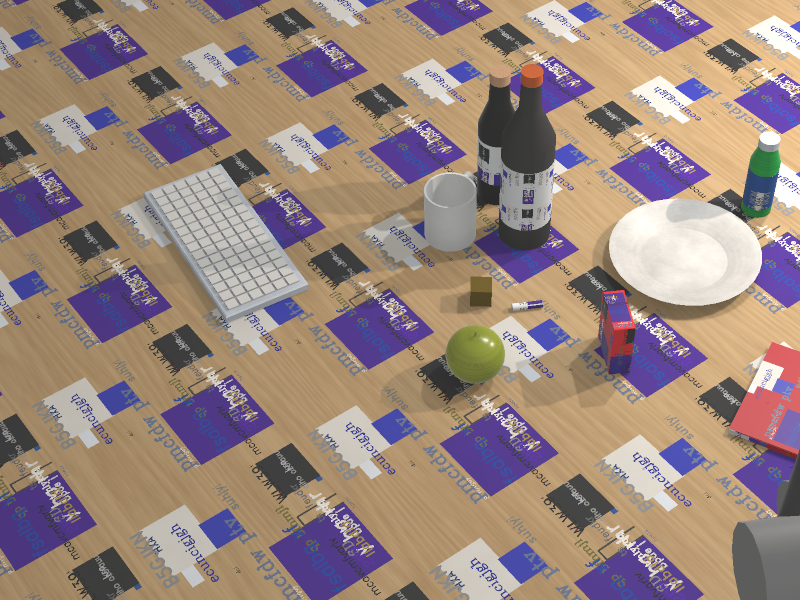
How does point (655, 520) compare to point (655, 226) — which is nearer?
point (655, 520)

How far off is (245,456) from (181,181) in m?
0.533

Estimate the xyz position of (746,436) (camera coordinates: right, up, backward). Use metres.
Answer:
(0.450, -0.177, -1.965)

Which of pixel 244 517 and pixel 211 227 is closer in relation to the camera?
pixel 244 517

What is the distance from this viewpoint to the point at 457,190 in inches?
87.74

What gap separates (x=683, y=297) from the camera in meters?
2.128

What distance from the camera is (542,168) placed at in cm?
210.8

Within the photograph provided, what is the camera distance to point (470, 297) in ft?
6.991

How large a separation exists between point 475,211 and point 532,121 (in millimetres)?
190

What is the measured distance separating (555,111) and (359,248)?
1.427 ft

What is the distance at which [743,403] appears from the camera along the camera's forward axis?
2000mm

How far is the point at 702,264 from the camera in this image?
2.184 meters

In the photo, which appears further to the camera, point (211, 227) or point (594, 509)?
point (211, 227)

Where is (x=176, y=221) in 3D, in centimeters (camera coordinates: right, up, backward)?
(-33.3, 11.7, -225.4)

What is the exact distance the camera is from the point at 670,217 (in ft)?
7.361

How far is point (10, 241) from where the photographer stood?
7.408 ft

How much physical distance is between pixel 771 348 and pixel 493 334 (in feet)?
1.266

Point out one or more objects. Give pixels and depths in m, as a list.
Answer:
- bottle (493, 134): 2.187 m
- mug (450, 211): 2.162 m
